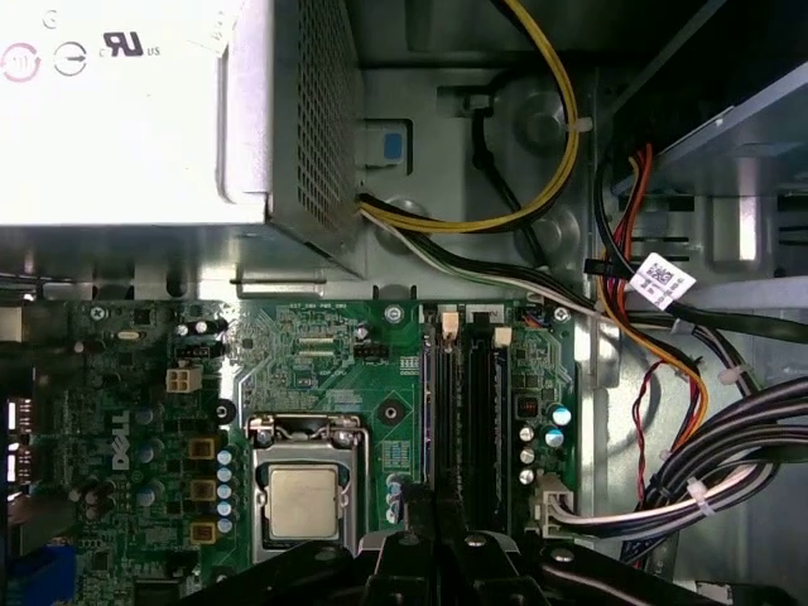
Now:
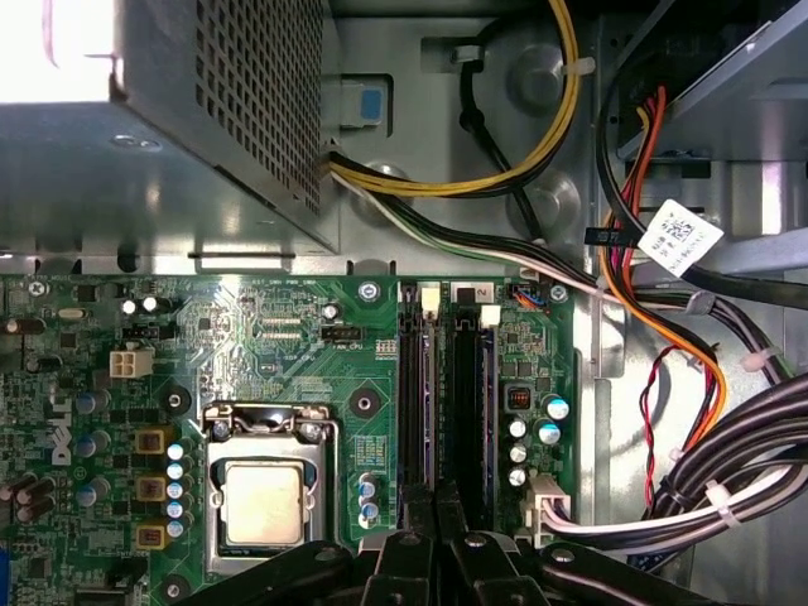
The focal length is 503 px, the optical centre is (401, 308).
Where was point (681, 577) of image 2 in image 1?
[667, 558]
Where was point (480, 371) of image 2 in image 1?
[493, 384]
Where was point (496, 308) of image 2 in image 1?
[508, 330]
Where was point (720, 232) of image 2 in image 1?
[694, 280]
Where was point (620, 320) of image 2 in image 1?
[615, 336]
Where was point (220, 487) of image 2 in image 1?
[264, 488]
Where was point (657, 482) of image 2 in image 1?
[647, 480]
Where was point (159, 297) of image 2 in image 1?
[207, 320]
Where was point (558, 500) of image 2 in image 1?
[563, 496]
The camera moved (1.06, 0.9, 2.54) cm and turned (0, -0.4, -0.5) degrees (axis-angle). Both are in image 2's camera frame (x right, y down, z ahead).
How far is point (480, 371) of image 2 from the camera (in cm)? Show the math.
In image 1: (493, 384)
Lens distortion: small
Corrected for the turn = (493, 384) rotated by (0, 0.4, 0.5) degrees = (496, 385)
Disparity in x = 496 - 480 = 16 px
Pixels from centre = 496 - 401 = 95 px
Depth = (focal length * move right - pixels from centre * move ahead) / disparity = (503 * 1.06 - 95 * 2.54) / 16 = (533.18 - 241.3) / 16 = 291.88 / 16 = 18.2 cm
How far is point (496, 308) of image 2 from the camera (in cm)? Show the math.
In image 1: (508, 330)
Lens distortion: small
Corrected for the turn = (508, 330) rotated by (0, 0.4, 0.5) degrees = (511, 331)
Disparity in y = 331 - 308 = 23 px
Pixels from centre = 331 - 308 = 23 px
Depth = (focal length * move down - pixels from centre * move ahead) / disparity = (503 * 0.9 - 23 * 2.54) / 23 = (452.7 - 58.42) / 23 = 394.28 / 23 = 17.1 cm
